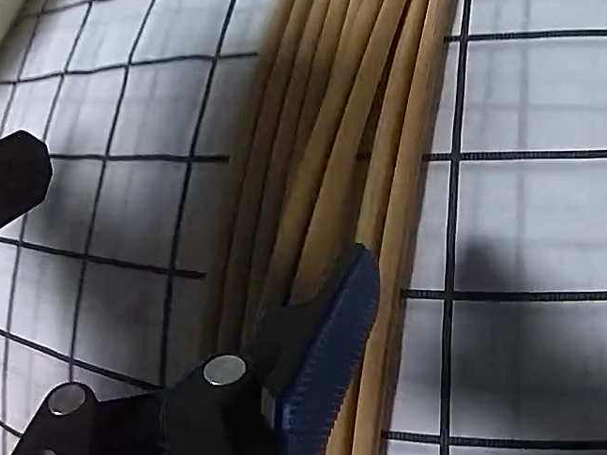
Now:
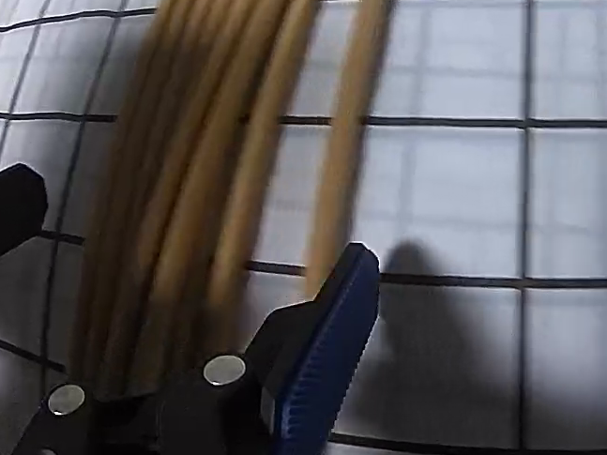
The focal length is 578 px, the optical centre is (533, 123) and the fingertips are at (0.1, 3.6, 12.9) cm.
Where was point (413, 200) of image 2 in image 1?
[527, 225]
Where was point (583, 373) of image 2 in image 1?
out of view
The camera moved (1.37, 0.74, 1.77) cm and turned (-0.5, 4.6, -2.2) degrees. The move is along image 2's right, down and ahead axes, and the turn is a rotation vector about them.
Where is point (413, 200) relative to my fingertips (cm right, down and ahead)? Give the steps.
Match in image 1: (527, 225)
Lens distortion: small
Corrected for the turn = (527, 225) rotated by (0.5, -4.6, 2.2) degrees = (477, 219)
Disparity in x = 477 − 413 = 64 px
Pixels from centre = 477 − 533 = -56 px
Depth = (focal length × move right − pixels from centre × move ahead) / disparity = (578 × 1.37 − (-56) × 1.77) / 64 = (791.86 − (-99.12)) / 64 = 890.98 / 64 = 13.9 cm
Right of the camera = (x − centre x) × depth / focal length = (413 − 533) × 13.9 / 578 = -2.9 cm
Down from the camera = (y − centre y) × depth / focal length = (200 − 123) × 13.9 / 578 = 1.9 cm
Offset = (right, down, depth) − fingertips = (-2.9, 1.9, 13.9) − (0.1, 3.6, 12.9) = (-3.0, -1.7, 1.0) cm
Between the fingers? maybe
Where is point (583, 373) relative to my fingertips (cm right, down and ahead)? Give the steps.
Match in image 1: out of view, so can't triangulate
Depth ≈ 11.7 cm
Right of the camera ≈ 1.1 cm
Down from the camera ≈ 5.4 cm
Offset = (right, down, depth) − fingertips = (1.1, 5.4, 11.7) − (0.1, 3.6, 12.9) = (1.0, 1.8, -1.2) cm
Between the fingers? maybe
